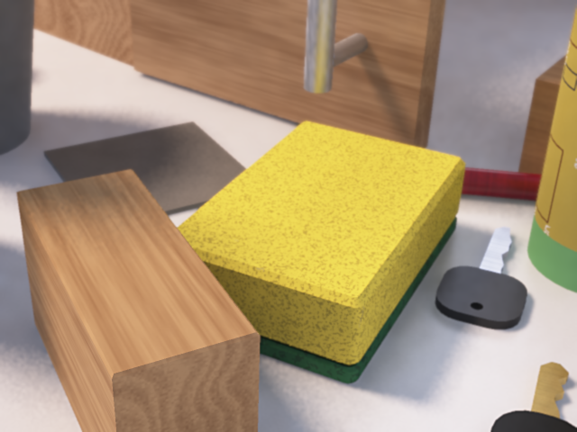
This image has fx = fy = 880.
1. How far is the point at (152, 44) from me, looking through this camera?
42.4 cm
2. depth check: the key at (484, 290) vs the tile at (158, 161), which is farther
the tile
3. Give me the direct distance from the tile at (158, 161) to the point at (32, 362).
12.4 cm
4. Which of the sponge at (328, 241) and the block at (134, 312) is at the front, depth-wise?
the block
5. depth from camera for the point at (152, 172)
34.8 cm
